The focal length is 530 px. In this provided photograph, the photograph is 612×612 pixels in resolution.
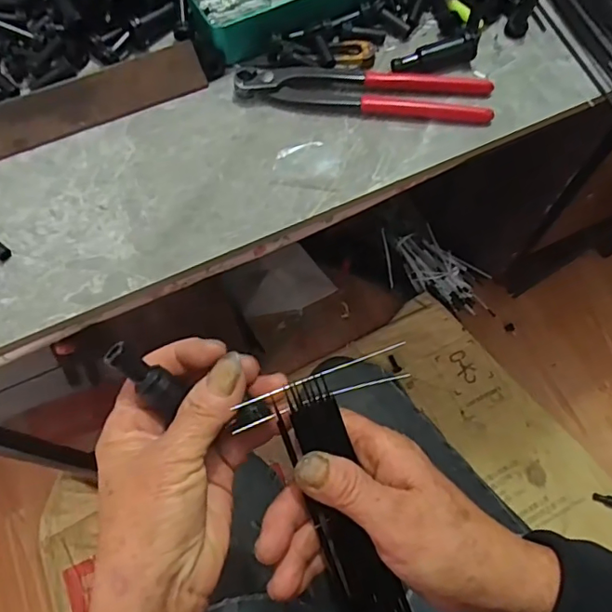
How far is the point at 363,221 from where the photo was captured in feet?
3.902

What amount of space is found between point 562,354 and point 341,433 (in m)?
1.012

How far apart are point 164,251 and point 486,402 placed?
900 mm

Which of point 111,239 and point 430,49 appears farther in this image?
point 430,49

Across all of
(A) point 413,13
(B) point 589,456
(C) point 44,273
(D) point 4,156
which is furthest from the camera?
(B) point 589,456

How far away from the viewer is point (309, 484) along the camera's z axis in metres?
0.264

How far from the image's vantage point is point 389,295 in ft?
3.854

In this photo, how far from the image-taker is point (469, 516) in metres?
0.257

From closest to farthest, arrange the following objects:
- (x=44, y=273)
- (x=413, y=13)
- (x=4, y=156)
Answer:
(x=44, y=273), (x=4, y=156), (x=413, y=13)

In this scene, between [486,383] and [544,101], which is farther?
[486,383]

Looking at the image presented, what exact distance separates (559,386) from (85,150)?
3.401 feet

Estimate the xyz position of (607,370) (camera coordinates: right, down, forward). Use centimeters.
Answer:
(64.1, 13.7, 113.3)

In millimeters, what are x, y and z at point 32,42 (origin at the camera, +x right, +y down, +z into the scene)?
(-224, -216, 437)

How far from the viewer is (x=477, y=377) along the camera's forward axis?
1.116 meters

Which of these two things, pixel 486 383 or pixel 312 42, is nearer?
pixel 312 42

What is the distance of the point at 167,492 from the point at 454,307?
0.979 meters

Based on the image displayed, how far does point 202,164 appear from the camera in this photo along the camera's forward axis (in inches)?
15.79

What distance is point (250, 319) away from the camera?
1.163 m

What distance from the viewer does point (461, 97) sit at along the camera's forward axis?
42.3 centimetres

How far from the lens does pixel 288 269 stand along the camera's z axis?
43.18 inches

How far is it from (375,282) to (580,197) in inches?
19.23

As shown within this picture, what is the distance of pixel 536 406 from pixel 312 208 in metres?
0.900

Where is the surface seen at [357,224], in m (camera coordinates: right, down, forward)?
(0.116, -0.182, 1.195)
